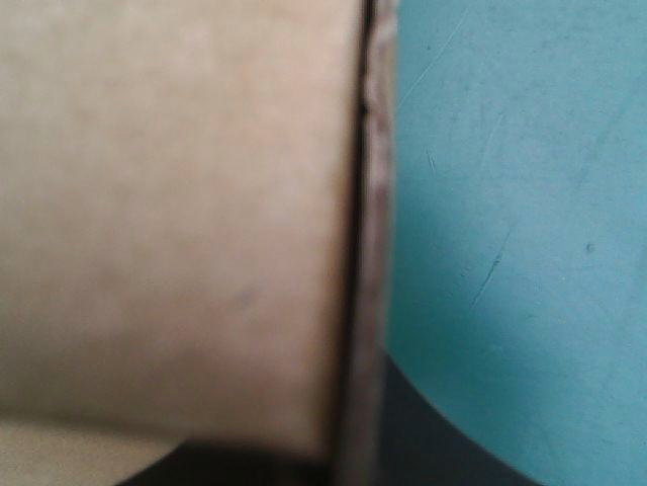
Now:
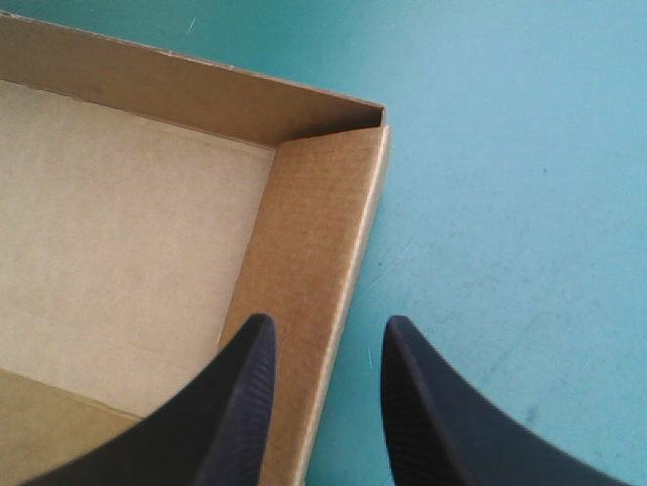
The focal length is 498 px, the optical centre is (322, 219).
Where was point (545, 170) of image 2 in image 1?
out of view
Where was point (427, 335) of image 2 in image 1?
[502, 119]
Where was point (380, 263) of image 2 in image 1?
[428, 47]
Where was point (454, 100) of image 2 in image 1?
out of view
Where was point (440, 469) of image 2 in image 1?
on the gripper
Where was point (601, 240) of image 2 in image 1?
out of view
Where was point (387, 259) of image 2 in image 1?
[437, 39]
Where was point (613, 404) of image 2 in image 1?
out of view
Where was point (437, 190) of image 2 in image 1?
out of view
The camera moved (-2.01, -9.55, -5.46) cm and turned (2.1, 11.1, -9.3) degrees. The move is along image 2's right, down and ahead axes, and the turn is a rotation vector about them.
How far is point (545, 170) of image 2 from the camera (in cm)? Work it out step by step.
Same point in image 1: out of view, so can't triangulate
Depth ≈ 31.1 cm
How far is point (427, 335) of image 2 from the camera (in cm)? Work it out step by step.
Same point in image 1: (502, 119)
Lens distortion: small
Corrected for the turn = (502, 119) rotated by (-2.1, -11.1, 9.3) degrees = (410, 163)
Parallax in y = 163 - 335 = -172 px
Pixels from centre = 163 - 219 = -56 px
Depth = (focal length * move down - pixels from centre * move ahead) / parallax = (498 * (-9.55) - (-56) * (-5.46)) / (-172) = (-4755.9 - 305.76) / (-172) = -5061.66 / (-172) = 29.4 cm
